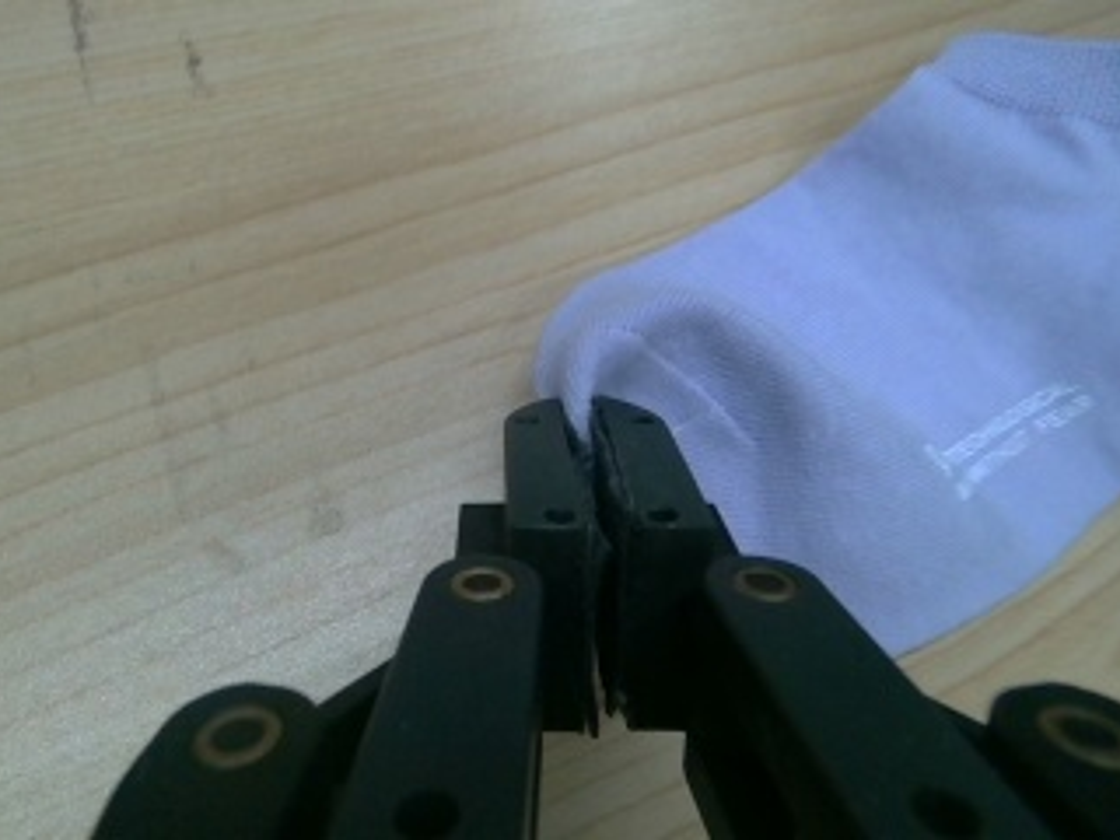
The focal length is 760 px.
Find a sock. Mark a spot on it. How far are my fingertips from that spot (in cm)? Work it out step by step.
Where the fingertips would meet: at (565, 470), depth ≈ 11.4 cm
Sock: at (929, 348), depth ≈ 13.1 cm
Ahead = object depth - fingertip depth = 13.1 - 11.4 = 1.7 cm
Right of the fingertips ≈ 6.5 cm
Down from the fingertips ≈ -2.0 cm
Total distance = sqrt(ahead^2 + right^2 + down^2) = sqrt(1.7^2 + 6.5^2 + (-2.0)^2) = 7.0 cm
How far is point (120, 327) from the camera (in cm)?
13.1
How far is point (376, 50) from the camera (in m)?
0.16
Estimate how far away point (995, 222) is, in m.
0.14
